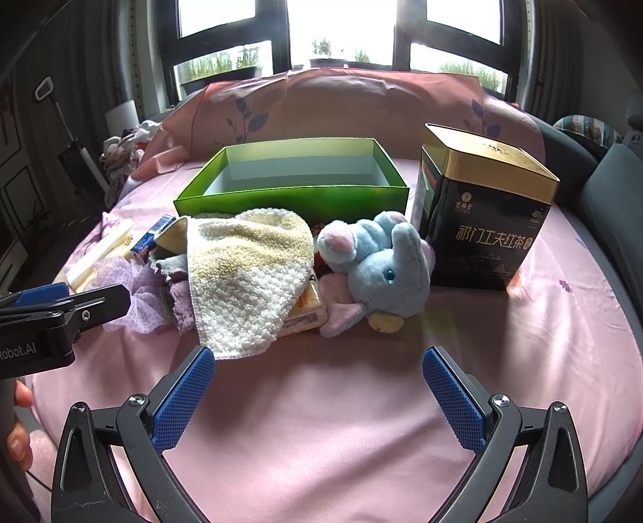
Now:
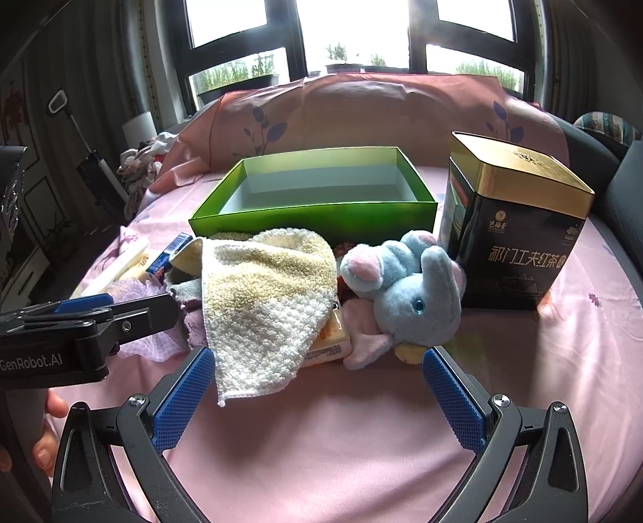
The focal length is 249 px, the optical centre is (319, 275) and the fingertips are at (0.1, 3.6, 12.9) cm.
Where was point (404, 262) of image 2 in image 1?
[376, 238]
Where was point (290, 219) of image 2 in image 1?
[270, 200]
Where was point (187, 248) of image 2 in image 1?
[172, 227]
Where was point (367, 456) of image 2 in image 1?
[346, 420]
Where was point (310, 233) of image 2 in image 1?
[289, 212]
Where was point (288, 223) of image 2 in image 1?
[268, 203]
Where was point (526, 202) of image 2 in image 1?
[491, 185]
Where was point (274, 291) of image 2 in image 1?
[255, 261]
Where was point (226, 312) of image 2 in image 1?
[211, 280]
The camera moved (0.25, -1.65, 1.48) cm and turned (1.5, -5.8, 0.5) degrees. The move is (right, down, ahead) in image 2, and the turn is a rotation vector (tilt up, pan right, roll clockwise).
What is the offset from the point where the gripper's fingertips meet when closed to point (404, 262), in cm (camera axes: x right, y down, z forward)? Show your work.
Match in image 1: (376, 238)
Lens distortion: small
Without the rotation = (376, 238) rotated by (-1.5, 5.8, -0.5) degrees = (403, 243)
Disparity in y = 243 - 262 = -19 px
Pixels from centre = 243 - 275 = -32 px
Depth = (focal length × move down - pixels from centre × move ahead) / disparity = (249 × (-1.65) - (-32) × 1.48) / (-19) = (-410.85 - (-47.36)) / (-19) = -363.49 / (-19) = 19.1 cm
Right of the camera ≈ 6.8 cm
Down from the camera ≈ -1.1 cm
Offset = (right, down, depth) - fingertips = (6.8, -1.1, 19.1) - (0.1, 3.6, 12.9) = (6.7, -4.7, 6.2) cm
If I closed now, would that point be between the fingertips? no
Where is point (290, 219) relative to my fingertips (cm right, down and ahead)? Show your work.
Match in image 1: (270, 200)
Lens distortion: too large to triangulate
Depth by eye ≈ 24.1 cm
Right of the camera = (x - centre x) × depth / focal length = (290 - 319) × 24.1 / 249 = -2.8 cm
Down from the camera = (y - centre y) × depth / focal length = (219 - 275) × 24.1 / 249 = -5.4 cm
Offset = (right, down, depth) - fingertips = (-2.8, -5.4, 24.1) - (0.1, 3.6, 12.9) = (-2.9, -9.0, 11.2) cm
If I closed now, would that point be between the fingertips? no
